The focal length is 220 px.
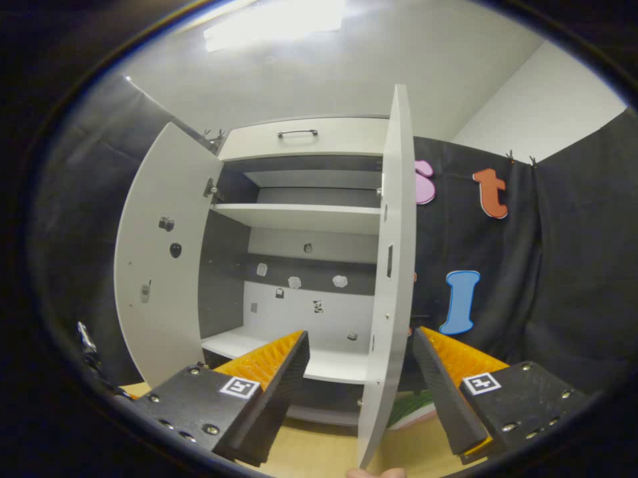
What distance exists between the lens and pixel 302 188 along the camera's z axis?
2.479 ft

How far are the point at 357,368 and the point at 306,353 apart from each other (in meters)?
0.479

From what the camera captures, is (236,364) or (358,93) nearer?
(236,364)

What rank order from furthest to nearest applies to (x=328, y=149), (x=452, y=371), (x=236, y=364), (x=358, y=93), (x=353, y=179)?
(x=358, y=93) > (x=353, y=179) > (x=328, y=149) > (x=236, y=364) > (x=452, y=371)

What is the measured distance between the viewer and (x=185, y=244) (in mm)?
412

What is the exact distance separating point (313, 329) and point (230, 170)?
0.630 meters

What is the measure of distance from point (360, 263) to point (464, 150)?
0.785m

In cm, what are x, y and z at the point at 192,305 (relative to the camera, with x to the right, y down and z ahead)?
(-31.1, 17.3, 42.4)

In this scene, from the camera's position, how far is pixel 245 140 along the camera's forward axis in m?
0.513

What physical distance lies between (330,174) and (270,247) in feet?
1.130

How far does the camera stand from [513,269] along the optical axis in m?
0.589

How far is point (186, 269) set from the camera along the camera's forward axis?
16.29 inches

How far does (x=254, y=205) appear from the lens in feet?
1.576

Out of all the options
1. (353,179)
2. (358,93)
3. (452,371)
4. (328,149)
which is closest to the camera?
(452,371)

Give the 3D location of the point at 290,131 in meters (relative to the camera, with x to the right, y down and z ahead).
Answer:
(-0.089, -0.320, 0.497)

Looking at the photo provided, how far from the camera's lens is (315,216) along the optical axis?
517 millimetres

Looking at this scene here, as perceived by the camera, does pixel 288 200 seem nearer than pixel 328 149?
No

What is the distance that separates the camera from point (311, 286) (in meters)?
0.701

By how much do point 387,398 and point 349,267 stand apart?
0.544m

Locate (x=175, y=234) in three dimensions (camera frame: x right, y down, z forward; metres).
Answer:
(-0.306, -0.012, 0.378)

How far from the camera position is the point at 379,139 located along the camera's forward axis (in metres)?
0.470

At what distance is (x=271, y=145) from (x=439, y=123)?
69.73 inches

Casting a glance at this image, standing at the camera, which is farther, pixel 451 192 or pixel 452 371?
pixel 451 192
